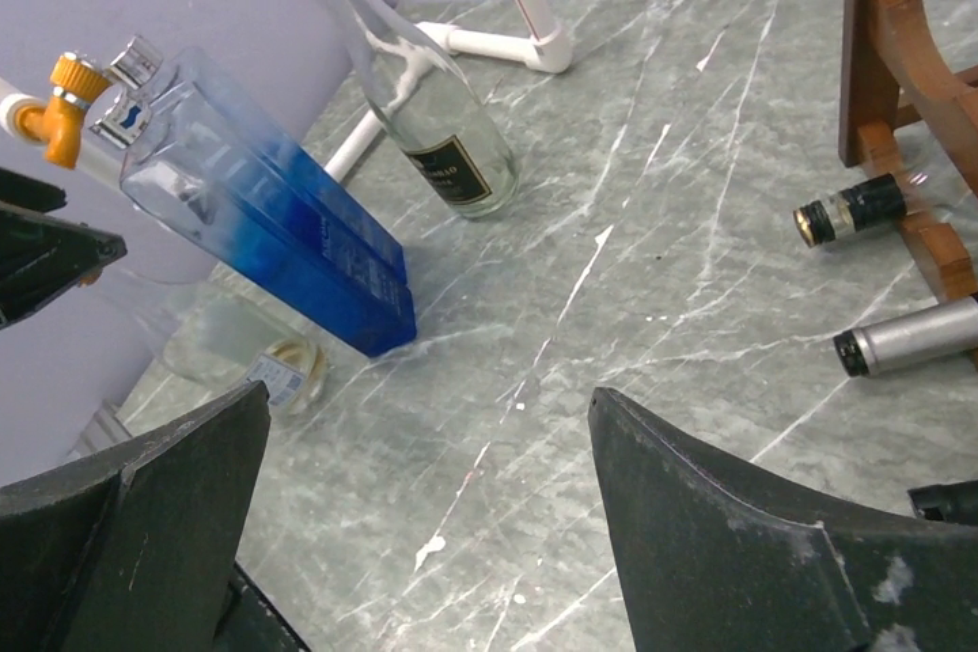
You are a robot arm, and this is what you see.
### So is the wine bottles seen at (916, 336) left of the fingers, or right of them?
Right.

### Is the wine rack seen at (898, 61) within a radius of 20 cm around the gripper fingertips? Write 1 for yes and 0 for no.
0

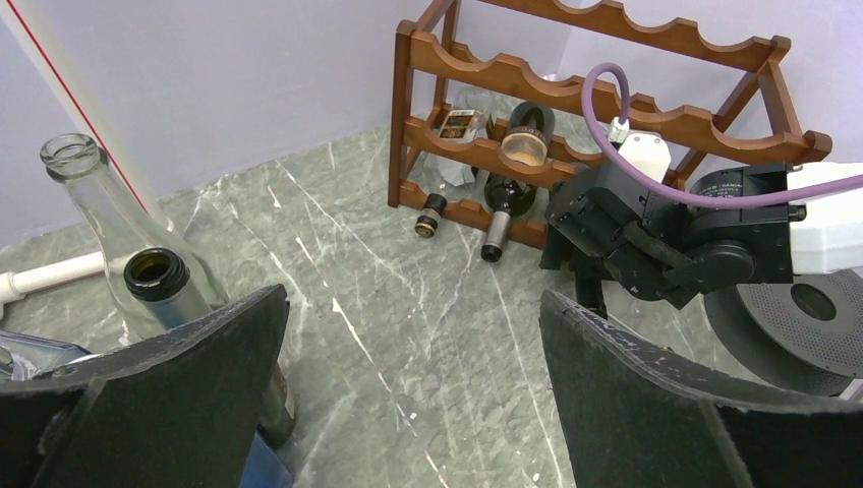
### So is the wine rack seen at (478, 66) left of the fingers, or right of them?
Right.

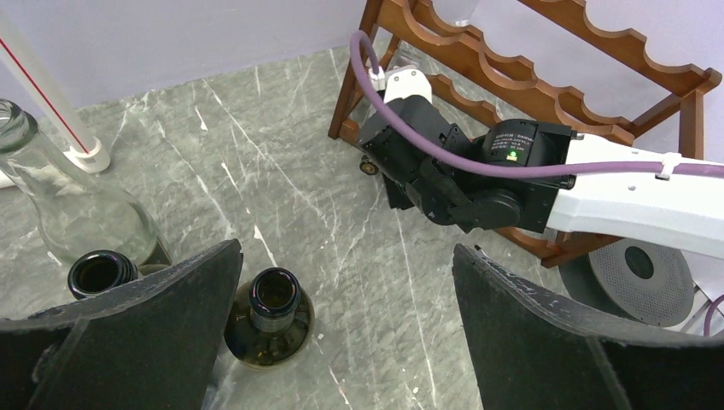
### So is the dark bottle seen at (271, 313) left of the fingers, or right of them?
Left.

